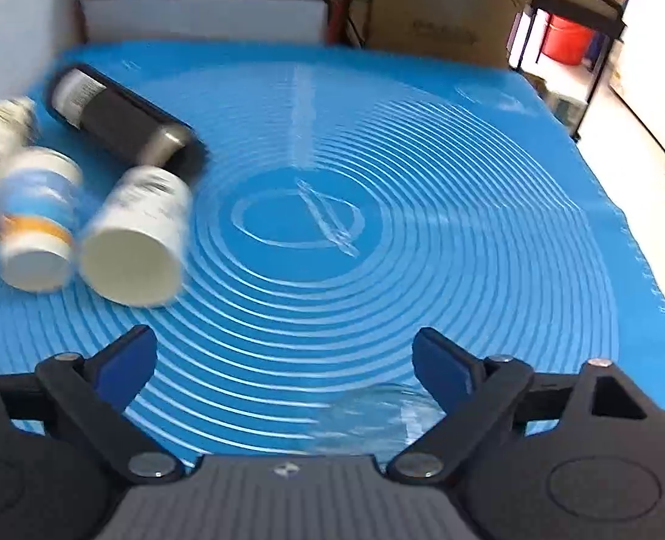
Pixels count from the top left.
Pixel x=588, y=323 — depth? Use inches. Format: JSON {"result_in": 12.4}
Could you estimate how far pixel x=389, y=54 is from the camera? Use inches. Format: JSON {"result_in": 22.8}
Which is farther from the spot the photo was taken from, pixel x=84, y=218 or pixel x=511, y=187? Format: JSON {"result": "pixel x=511, y=187"}
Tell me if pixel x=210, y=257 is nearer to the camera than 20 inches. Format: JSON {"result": true}
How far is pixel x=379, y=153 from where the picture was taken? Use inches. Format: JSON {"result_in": 16.5}
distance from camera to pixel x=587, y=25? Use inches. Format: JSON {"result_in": 23.6}
